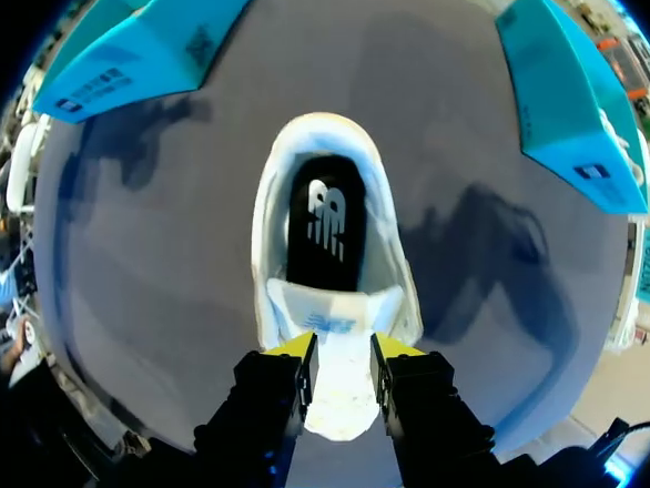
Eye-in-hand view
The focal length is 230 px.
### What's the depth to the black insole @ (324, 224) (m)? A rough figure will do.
0.17

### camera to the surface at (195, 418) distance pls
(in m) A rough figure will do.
0.24

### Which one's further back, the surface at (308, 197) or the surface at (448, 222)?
surface at (448, 222)

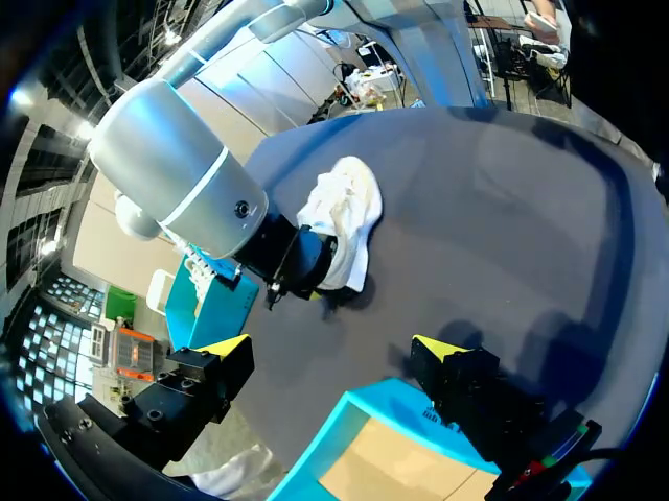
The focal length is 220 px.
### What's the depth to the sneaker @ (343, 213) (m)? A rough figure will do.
0.36

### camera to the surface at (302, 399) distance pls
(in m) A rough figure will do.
0.37

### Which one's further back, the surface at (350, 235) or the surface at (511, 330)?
surface at (350, 235)

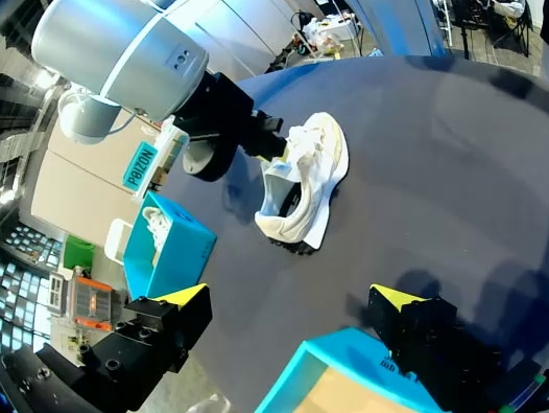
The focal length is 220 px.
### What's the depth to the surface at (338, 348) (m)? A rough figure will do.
0.20

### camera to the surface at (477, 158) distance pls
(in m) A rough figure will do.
0.25

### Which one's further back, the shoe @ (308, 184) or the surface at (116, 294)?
surface at (116, 294)

